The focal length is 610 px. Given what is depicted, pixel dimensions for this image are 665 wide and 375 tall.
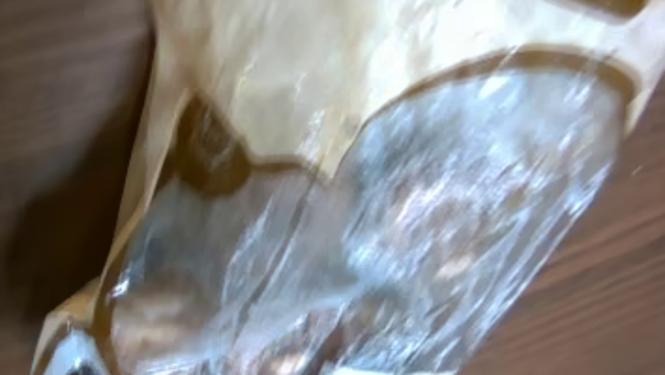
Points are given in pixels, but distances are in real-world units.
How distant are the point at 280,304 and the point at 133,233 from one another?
4.0cm

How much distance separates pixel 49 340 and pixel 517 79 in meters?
0.126

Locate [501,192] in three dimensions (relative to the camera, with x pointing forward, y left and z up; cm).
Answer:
(14.7, -3.9, -0.1)

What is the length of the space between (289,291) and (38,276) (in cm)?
7.0

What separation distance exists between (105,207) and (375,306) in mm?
74

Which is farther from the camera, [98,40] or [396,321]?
[396,321]

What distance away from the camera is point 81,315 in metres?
0.145

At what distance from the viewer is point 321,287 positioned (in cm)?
14.9

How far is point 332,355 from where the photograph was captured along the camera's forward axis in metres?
0.160

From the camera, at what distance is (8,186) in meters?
0.140

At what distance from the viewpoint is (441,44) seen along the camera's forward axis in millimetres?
126

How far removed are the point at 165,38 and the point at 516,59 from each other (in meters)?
0.071

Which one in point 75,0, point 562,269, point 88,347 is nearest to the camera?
point 75,0

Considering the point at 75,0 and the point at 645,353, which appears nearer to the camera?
the point at 75,0

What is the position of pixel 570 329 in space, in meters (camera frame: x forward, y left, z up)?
(0.258, -0.097, -0.059)

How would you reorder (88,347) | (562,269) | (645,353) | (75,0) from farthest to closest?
1. (645,353)
2. (562,269)
3. (88,347)
4. (75,0)

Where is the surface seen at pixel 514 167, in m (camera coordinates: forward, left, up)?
(0.145, -0.041, 0.004)

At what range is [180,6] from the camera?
0.116 m

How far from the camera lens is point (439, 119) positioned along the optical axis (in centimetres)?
13.4

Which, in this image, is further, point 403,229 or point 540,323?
point 540,323

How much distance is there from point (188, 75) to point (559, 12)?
2.95 inches

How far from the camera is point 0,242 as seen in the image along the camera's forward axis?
14.8 centimetres

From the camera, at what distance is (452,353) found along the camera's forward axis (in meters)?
0.173
